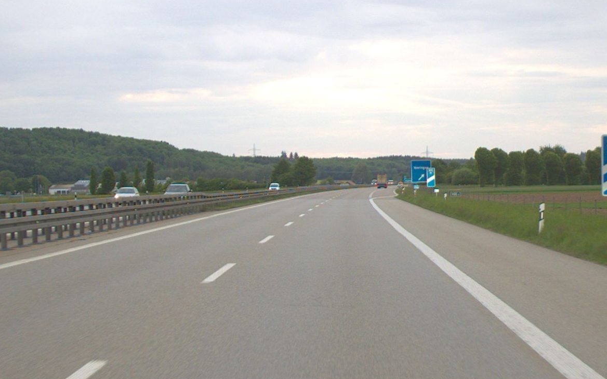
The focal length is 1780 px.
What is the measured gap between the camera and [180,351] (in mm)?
16198

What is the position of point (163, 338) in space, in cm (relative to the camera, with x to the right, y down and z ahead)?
(-137, 145, 1750)

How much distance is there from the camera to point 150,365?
14931 millimetres

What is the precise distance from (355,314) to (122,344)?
4.25 metres

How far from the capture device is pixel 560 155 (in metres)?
43.4

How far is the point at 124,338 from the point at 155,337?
30 cm

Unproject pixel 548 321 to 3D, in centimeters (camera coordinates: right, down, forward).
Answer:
(271, 145, 1966)

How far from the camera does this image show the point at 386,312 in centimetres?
2073

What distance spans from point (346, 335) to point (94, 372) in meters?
4.08

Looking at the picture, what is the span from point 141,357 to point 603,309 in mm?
7671

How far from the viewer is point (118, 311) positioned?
2073 cm

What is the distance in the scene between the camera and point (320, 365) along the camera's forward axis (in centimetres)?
1492

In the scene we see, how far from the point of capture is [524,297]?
23.6 meters

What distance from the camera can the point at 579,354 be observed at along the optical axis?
15912 millimetres

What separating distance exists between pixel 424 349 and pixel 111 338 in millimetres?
3156

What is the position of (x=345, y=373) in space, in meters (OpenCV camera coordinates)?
(0.34, 1.48, 14.47)

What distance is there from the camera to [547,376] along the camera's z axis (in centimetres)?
1413

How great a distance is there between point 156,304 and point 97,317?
2.14 metres
